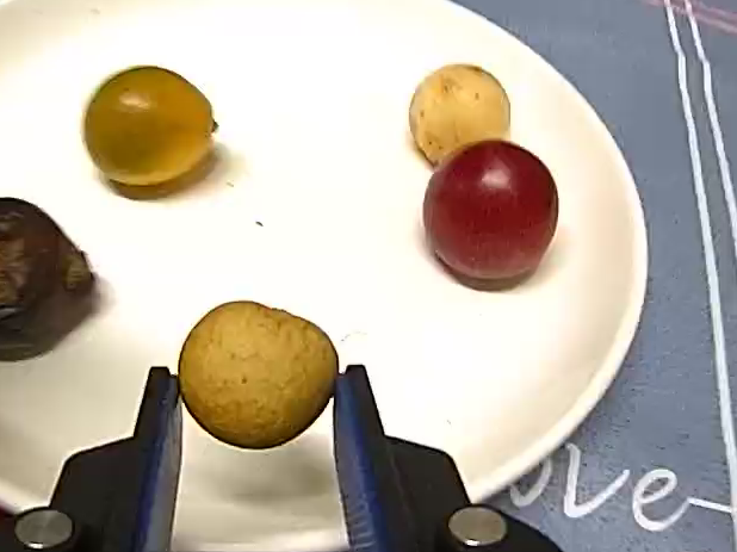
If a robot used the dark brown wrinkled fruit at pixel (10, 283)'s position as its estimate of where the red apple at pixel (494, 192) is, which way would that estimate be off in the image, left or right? Left
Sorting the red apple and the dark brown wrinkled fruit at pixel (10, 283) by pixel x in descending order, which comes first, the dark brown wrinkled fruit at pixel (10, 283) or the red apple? The red apple
